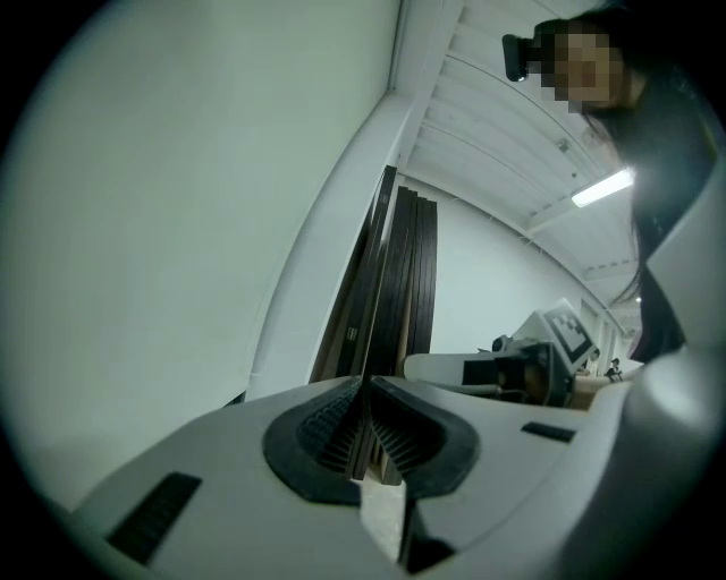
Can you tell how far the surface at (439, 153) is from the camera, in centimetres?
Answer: 146.6 centimetres or so.
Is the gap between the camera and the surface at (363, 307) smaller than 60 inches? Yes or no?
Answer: yes
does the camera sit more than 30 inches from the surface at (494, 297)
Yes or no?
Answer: yes
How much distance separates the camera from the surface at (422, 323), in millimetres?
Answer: Close to 847 millimetres.
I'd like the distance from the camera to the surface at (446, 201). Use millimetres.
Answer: I'd estimate 1862 millimetres.
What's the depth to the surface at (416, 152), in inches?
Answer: It's 61.5 inches away.
